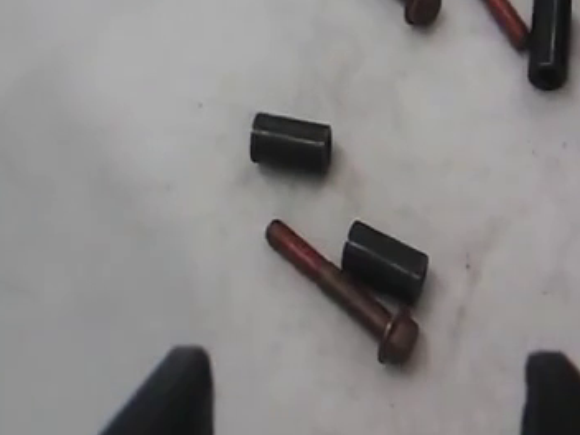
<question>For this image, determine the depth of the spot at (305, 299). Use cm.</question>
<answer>~30.3 cm</answer>
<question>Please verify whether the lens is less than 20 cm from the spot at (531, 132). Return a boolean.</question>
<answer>false</answer>
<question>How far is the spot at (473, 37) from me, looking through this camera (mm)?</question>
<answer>~327 mm</answer>
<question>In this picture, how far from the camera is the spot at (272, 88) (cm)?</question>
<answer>~34.0 cm</answer>
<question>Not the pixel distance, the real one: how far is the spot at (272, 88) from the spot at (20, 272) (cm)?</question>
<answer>~12.2 cm</answer>
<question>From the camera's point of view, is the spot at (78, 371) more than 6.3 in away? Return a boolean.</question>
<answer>true</answer>
